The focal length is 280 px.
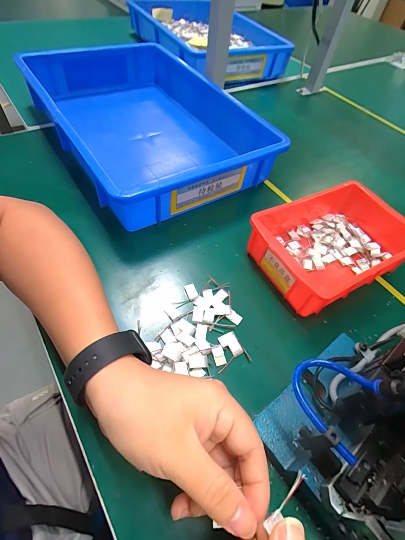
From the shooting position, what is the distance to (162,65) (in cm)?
60.2

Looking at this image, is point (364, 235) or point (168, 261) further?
point (364, 235)

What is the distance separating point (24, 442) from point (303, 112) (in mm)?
857

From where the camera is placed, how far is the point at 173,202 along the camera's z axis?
37.1cm

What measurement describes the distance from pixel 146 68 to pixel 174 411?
27.74 inches

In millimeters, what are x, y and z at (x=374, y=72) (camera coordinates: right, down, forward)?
(580, -664, 933)

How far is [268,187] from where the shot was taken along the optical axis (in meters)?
0.478

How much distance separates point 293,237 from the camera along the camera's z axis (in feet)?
1.297

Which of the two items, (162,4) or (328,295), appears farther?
(162,4)

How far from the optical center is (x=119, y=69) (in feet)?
1.848

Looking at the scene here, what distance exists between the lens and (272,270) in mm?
348

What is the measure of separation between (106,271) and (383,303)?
35.4 centimetres

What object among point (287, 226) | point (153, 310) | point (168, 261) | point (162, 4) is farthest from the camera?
point (162, 4)

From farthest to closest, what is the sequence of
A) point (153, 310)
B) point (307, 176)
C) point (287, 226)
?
point (307, 176)
point (287, 226)
point (153, 310)

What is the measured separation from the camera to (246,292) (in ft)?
1.152

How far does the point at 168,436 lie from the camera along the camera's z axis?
0.563ft

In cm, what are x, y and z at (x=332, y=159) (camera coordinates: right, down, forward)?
(26.2, -22.3, 55.7)

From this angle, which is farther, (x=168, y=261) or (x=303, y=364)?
(x=168, y=261)

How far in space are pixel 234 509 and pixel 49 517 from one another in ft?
1.085

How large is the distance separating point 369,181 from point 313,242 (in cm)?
23.2

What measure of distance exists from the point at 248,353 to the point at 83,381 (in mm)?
169

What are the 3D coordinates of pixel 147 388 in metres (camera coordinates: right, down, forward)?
(-0.037, 0.080, 0.187)

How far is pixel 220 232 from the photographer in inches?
15.95
